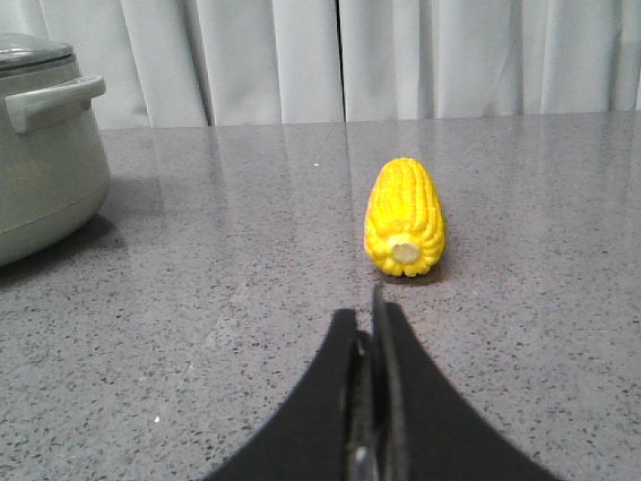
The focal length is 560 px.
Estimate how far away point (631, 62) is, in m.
0.73
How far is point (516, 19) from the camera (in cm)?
71.5
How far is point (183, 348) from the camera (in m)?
0.30
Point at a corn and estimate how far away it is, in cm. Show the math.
Position in the image: (406, 218)
Endpoints: (365, 217), (444, 217)
Apparent span = 444 - 365 = 79 px
True span ~ 5.1 cm
Depth = focal length * true span / apparent span = 560 * 5.1 / 79 = 36.2 cm
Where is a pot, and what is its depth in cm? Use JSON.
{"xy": [45, 154], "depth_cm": 38.7}
